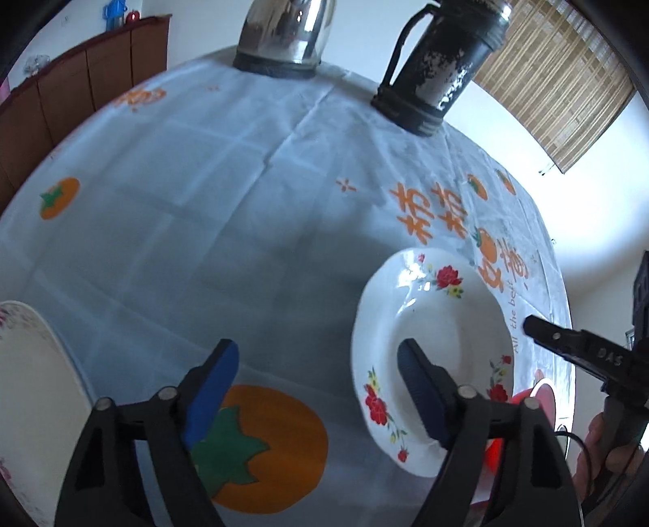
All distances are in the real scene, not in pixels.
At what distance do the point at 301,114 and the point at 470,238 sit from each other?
26.7 cm

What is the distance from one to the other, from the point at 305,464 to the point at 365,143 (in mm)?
333

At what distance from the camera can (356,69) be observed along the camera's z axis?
1.428ft

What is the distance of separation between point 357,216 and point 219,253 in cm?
12.3

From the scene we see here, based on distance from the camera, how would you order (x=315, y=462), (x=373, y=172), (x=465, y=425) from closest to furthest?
(x=465, y=425), (x=315, y=462), (x=373, y=172)

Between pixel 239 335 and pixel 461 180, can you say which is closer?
pixel 239 335

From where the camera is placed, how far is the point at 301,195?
206 mm

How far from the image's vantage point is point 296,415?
13.4cm

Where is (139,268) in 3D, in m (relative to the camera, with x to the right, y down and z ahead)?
(-0.122, -0.006, 0.138)

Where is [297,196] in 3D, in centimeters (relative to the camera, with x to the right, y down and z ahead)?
(-1.7, -7.0, 20.5)

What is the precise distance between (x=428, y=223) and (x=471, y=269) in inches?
2.93

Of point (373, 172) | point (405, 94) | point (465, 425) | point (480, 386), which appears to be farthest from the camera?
point (405, 94)

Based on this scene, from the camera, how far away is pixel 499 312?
18.9cm

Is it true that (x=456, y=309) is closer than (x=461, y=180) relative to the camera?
Yes

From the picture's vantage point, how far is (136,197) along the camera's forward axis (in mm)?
157

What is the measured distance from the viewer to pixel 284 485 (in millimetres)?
111

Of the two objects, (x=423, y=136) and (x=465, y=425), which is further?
(x=423, y=136)

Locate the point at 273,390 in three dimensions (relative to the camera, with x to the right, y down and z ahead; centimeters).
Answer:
(-2.6, 6.8, 13.7)

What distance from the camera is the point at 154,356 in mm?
121

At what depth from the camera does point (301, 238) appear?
0.616 feet

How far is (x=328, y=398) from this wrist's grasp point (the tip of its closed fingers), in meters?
0.045

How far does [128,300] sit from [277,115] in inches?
10.19

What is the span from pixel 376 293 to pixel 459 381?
120 mm

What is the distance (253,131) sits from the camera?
0.228 m

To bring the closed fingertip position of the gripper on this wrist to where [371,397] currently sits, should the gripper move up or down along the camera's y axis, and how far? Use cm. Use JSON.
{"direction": "down", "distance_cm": 3.4}

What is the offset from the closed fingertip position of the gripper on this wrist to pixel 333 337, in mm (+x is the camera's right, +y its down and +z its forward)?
(11, 5, 32)

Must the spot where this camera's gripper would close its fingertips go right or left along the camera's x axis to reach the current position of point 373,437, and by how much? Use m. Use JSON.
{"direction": "right", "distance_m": 0.031}
